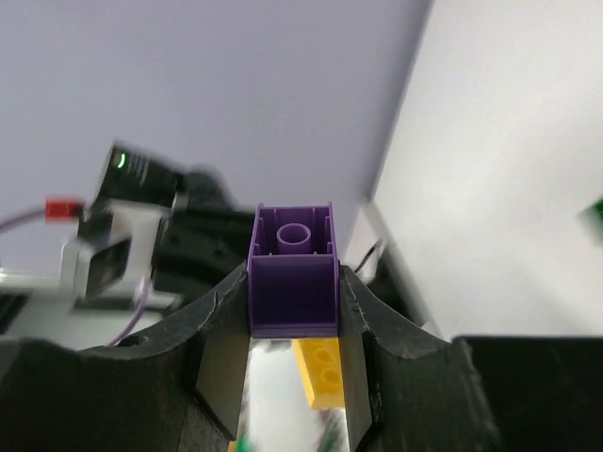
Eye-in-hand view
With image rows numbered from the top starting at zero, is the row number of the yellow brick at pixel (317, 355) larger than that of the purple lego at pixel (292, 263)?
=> Yes.
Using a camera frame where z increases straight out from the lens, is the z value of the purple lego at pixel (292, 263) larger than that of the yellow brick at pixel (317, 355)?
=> No.
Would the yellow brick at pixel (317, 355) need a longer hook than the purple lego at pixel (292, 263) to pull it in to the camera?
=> Yes.
